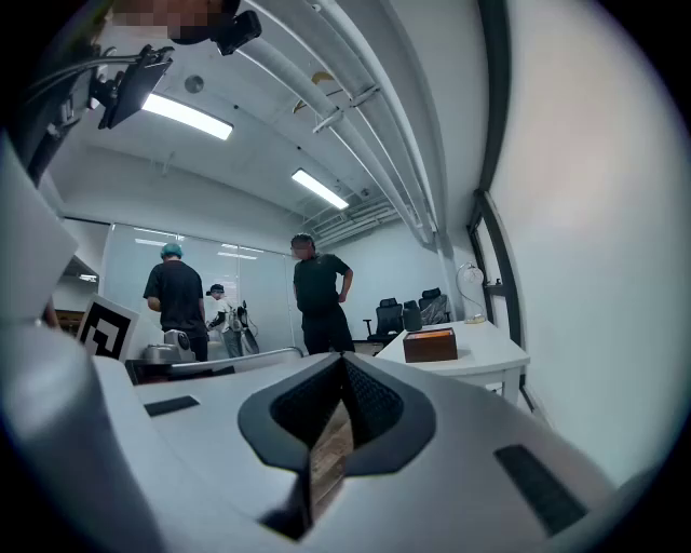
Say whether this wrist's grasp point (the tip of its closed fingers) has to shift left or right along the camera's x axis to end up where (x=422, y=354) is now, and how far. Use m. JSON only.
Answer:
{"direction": "right", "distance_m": 0.314}

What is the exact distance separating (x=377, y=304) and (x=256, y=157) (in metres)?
3.789

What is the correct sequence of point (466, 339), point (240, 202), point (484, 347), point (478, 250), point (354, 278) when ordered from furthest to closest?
point (354, 278)
point (240, 202)
point (478, 250)
point (466, 339)
point (484, 347)

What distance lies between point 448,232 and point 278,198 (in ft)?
11.239

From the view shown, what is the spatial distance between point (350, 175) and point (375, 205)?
95.2cm

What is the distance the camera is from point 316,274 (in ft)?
4.899

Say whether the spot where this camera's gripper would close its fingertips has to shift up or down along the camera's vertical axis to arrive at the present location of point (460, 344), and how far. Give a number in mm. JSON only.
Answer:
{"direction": "down", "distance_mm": 276}

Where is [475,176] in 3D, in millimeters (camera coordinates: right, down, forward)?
(1008, -749, 938)

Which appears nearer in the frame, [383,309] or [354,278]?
[383,309]

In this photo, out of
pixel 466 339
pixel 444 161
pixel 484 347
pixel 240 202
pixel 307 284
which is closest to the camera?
pixel 484 347

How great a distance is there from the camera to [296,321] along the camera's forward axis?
11.584 feet

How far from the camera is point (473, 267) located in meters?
0.919

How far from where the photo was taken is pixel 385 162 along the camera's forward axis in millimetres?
2319

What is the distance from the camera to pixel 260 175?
2.583 m

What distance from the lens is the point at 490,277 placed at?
1580 millimetres

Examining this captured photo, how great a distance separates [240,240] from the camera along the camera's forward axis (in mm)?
2863

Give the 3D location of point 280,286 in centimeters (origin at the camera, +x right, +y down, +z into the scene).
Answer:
(-141.2, 28.5, 341.4)

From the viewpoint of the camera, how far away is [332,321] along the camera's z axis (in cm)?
146.9

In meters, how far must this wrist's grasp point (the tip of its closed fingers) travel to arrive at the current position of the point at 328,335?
1.471

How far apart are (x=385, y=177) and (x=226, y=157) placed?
8.722 ft

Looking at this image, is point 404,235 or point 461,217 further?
point 404,235

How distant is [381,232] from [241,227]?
3139 millimetres

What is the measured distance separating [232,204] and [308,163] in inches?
68.96

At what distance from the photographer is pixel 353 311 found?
402.4 centimetres

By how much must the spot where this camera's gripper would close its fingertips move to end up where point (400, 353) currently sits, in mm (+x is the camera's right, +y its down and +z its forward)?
(274, 333, 609)

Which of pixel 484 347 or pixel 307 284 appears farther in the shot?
pixel 307 284

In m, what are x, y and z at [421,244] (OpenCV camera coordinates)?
(1.604, -0.608, 3.175)
